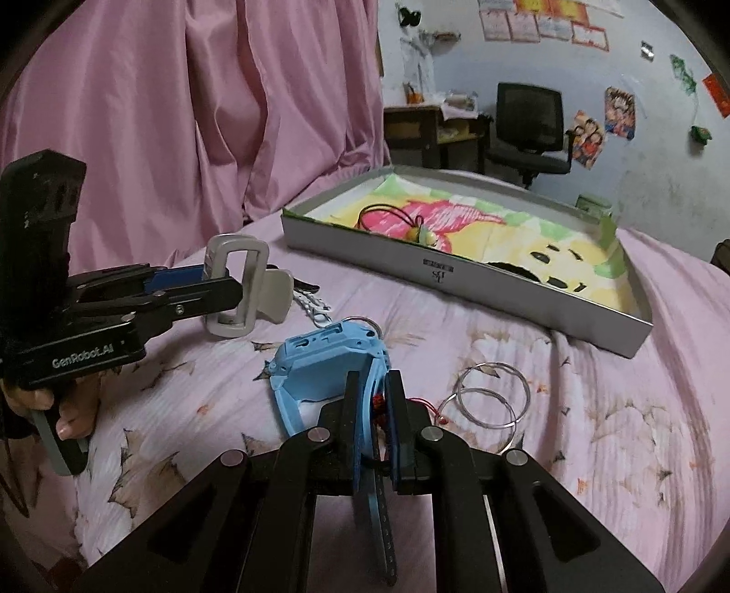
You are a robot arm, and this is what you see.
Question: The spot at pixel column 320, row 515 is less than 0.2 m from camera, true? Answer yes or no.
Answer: yes

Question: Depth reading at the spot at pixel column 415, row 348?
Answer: 0.166 m

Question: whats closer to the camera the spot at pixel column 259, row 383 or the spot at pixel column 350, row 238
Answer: the spot at pixel column 259, row 383

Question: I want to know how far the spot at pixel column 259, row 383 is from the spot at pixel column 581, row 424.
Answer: 0.175 m

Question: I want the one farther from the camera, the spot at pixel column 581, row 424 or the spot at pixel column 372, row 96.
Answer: the spot at pixel column 372, row 96

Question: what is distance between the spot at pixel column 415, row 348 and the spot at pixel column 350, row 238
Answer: 0.110 m

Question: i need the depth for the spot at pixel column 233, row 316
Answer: 0.160 m

